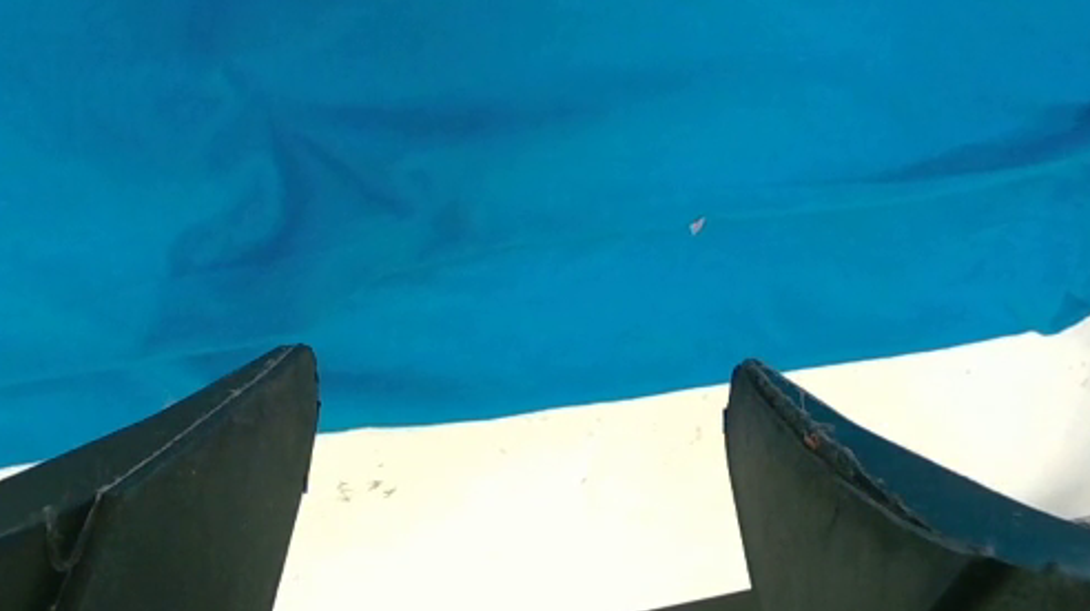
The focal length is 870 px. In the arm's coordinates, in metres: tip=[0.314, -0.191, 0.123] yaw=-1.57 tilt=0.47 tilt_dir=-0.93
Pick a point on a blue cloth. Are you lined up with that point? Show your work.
Blue cloth: pixel (523, 91)
Spot straight below the gripper: (386, 128)
Gap right in the picture ~ 0.038 m
Gap up in the picture ~ 0.004 m
Picture right, in the arm's axes = (cos(yaw), sin(yaw)) = (cos(-1.57), sin(-1.57)) = (0.001, -1.000)
Picture up, in the arm's axes = (-sin(yaw), cos(yaw)) = (1.000, 0.001)
Move = gap right * picture right + gap up * picture up = 0.038 * (0.001, -1.000) + 0.004 * (1.000, 0.001) = (0.004, -0.038) m
Goal = tip + move = (0.314, -0.191) + (0.004, -0.038) = (0.318, -0.229) m
Length of the move = sqrt(0.004**2 + (-0.038)**2) = 0.038 m
Lined up (within 0.02 m)? 0.038 >= 0.02, so no
